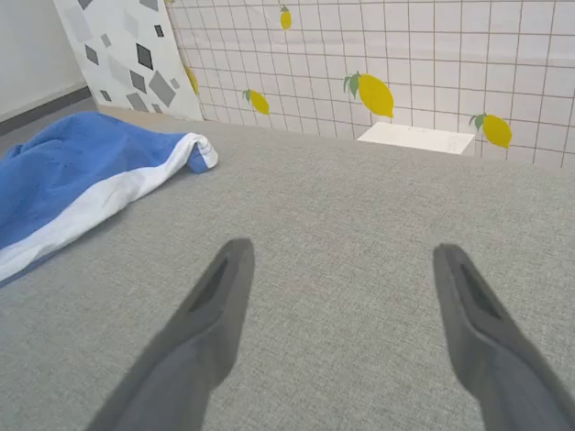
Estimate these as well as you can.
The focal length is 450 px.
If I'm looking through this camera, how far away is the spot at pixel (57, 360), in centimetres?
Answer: 25.1 centimetres.
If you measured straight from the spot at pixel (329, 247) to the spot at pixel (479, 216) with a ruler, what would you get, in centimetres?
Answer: Best guess: 9.9 centimetres.
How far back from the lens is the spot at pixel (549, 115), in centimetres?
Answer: I'd estimate 74.8 centimetres.
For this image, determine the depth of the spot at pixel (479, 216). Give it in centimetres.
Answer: Maybe 28.2 centimetres.
